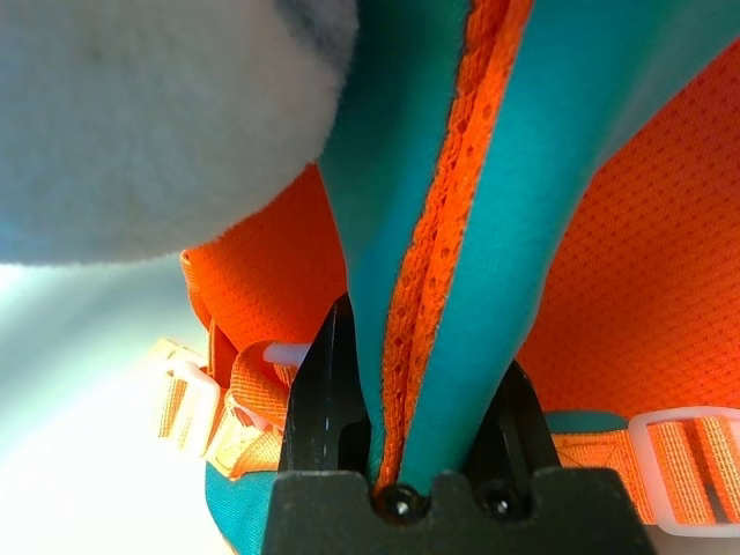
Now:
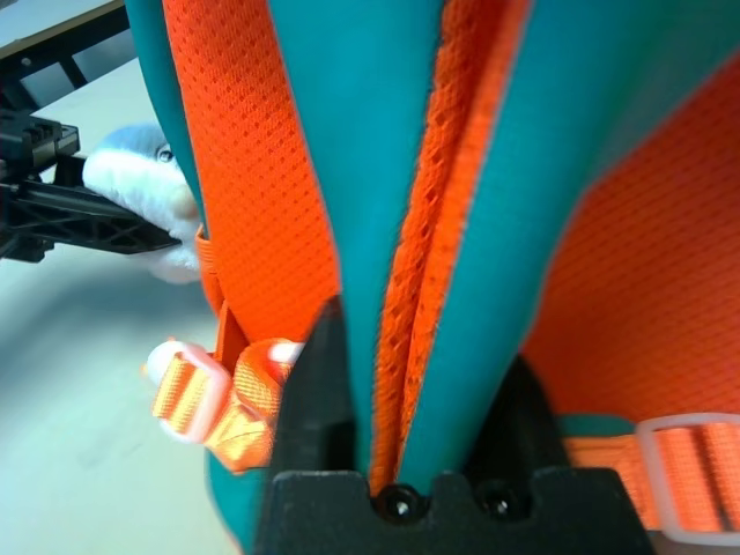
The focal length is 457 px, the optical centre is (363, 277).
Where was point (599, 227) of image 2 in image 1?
[598, 225]
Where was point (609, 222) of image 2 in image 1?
[608, 221]
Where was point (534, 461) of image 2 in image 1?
on the gripper
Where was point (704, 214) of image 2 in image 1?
[702, 212]
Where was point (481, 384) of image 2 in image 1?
on the gripper
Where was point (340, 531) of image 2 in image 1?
on the gripper
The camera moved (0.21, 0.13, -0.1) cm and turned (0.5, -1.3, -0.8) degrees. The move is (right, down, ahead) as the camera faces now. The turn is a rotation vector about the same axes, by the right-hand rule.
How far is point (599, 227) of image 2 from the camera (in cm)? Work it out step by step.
Same point in image 1: (598, 225)
Lens distortion: small
With the camera's turn undone = (598, 225) rotated by (-0.5, 1.3, 0.8) degrees = (612, 232)
Parallax in x = 612 − 599 = 13 px
Pixels from centre = 612 − 363 = 249 px
Depth = (focal length × move right − pixels from centre × move ahead) ÷ parallax = (457 × 0.21 − 249 × (-0.1)) ÷ 13 = (95.97 − (-24.9)) ÷ 13 = 120.87 ÷ 13 = 9.3 cm
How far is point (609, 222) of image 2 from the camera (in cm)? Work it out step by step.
Same point in image 1: (608, 221)
Lens distortion: small
With the camera's turn undone = (608, 221) rotated by (-0.5, 1.3, 0.8) degrees = (622, 228)
Parallax in x = 622 − 609 = 13 px
Pixels from centre = 622 − 363 = 259 px
Depth = (focal length × move right − pixels from centre × move ahead) ÷ parallax = (457 × 0.21 − 259 × (-0.1)) ÷ 13 = (95.97 − (-25.9)) ÷ 13 = 121.87 ÷ 13 = 9.4 cm
